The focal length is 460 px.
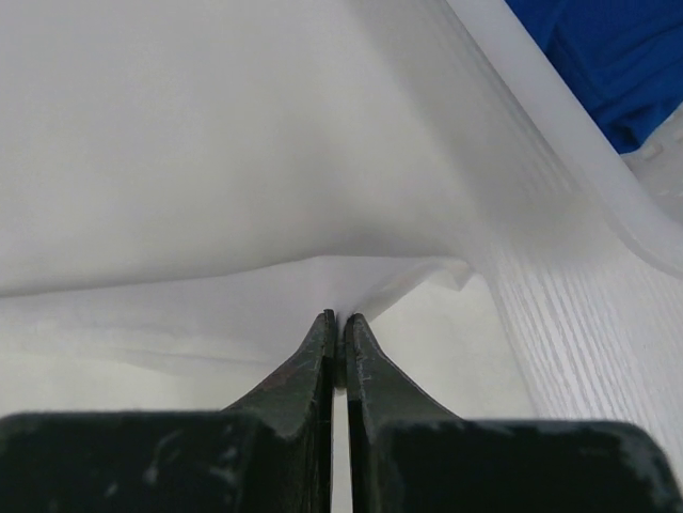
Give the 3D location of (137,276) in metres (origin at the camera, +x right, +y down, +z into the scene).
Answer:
(-0.123, 0.012, 0.282)

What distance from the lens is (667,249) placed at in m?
0.126

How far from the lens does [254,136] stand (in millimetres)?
270

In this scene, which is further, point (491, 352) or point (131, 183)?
point (131, 183)

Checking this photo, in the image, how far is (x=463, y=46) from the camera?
24.6 cm

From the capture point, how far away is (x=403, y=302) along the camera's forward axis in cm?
24.2

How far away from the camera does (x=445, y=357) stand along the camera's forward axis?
0.238 meters

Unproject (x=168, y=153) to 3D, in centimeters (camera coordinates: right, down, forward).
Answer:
(-10.5, -6.2, 28.2)

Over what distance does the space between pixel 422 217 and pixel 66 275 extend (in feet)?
0.732

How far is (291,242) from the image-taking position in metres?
0.261

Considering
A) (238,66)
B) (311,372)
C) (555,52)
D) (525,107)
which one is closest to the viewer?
(311,372)

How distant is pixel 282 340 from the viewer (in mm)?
253

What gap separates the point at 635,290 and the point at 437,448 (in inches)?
9.19

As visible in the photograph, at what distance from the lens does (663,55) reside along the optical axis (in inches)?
7.97

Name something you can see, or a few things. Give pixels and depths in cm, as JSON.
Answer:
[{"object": "white t-shirt", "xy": [170, 300], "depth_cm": 27.0}]

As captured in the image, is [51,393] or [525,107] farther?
[51,393]

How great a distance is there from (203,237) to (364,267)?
0.098m
